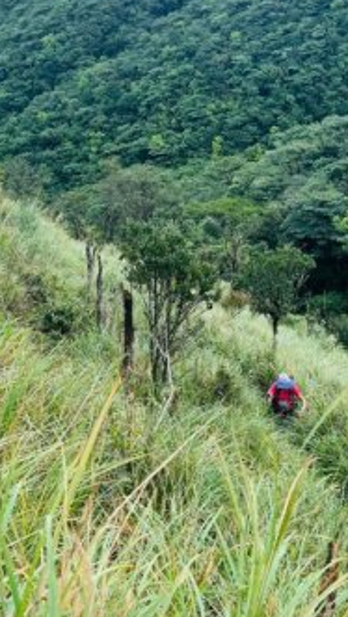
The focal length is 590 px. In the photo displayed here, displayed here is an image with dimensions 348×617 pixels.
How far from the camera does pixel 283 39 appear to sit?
59869 millimetres

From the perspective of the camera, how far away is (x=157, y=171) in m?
45.7

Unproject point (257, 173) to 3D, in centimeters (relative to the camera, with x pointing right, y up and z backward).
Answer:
(617, 998, -4236)

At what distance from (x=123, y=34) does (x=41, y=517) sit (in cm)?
7515

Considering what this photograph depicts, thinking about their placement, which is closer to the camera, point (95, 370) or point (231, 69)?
point (95, 370)

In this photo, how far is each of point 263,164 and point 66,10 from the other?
1729 inches

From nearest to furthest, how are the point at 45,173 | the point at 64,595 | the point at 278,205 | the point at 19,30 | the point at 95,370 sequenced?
the point at 64,595 → the point at 95,370 → the point at 278,205 → the point at 45,173 → the point at 19,30

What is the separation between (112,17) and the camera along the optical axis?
7008 cm

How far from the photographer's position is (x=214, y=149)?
1986 inches

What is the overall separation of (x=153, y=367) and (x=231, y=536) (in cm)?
353

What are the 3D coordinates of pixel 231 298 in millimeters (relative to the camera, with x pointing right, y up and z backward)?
(1385, 270, -14070)

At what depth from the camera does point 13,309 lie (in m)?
5.78

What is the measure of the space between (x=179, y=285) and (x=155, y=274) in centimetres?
30

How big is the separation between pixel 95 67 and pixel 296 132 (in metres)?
26.4

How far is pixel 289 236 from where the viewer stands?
34.1 m

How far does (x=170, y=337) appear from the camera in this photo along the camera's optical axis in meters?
6.57

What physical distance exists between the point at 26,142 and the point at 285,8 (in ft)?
117

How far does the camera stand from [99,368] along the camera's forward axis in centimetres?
423

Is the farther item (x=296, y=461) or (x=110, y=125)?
(x=110, y=125)

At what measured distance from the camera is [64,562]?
1237 millimetres

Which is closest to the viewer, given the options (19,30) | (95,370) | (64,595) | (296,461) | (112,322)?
(64,595)

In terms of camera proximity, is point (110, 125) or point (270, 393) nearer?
point (270, 393)

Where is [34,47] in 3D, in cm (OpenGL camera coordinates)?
(-1611, 3014, -6612)
